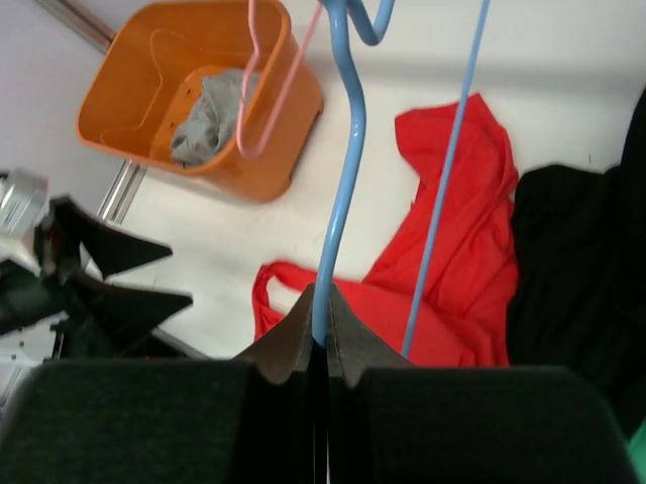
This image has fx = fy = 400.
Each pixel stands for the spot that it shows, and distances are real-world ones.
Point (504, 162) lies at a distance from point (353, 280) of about 24.2 centimeters.
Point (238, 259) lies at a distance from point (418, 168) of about 31.7 centimeters.
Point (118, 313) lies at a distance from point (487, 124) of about 47.4 centimeters.
